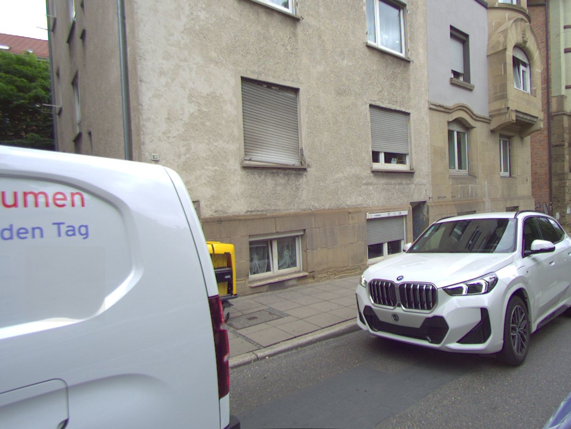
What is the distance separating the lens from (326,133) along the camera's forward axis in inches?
325

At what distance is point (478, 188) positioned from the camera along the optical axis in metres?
12.8

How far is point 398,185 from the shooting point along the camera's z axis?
9.82 m

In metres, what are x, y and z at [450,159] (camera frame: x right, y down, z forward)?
(5.64, -1.77, 11.74)

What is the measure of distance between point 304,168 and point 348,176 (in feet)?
4.70

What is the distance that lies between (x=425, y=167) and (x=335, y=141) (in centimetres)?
384

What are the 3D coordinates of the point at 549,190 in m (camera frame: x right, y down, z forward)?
(15.35, -1.34, 19.80)

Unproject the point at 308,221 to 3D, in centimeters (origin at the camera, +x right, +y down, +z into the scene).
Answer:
(52, 14, 780)

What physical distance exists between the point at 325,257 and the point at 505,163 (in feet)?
37.2

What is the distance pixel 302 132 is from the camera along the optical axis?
7849mm

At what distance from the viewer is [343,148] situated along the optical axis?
28.1 ft

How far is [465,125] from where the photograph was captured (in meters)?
12.8

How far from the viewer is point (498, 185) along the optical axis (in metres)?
13.8

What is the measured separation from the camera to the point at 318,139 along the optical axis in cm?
808

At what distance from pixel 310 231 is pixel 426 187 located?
4972 millimetres

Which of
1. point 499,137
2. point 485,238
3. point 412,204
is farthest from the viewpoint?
point 499,137

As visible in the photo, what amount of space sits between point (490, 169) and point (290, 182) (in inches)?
389

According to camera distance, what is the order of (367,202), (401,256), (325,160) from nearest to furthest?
(401,256)
(325,160)
(367,202)

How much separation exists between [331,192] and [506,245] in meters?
4.37

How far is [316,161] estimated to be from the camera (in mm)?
8058

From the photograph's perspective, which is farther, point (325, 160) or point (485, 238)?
point (325, 160)

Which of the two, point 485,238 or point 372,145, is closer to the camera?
point 485,238

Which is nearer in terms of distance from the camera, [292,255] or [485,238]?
[485,238]
